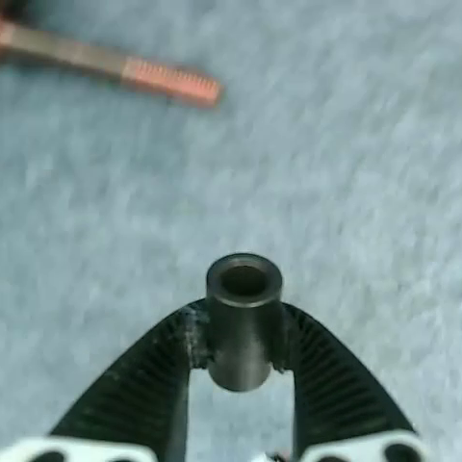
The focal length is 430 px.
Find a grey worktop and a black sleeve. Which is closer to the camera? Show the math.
Grey worktop: at (412, 192), depth: about 16.6 cm
Black sleeve: at (243, 313), depth: about 9.7 cm
Compare the depths: 9.7 < 16.6
Answer: black sleeve
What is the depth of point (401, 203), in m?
0.168
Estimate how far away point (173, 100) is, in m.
0.144
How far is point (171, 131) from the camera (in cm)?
15.0
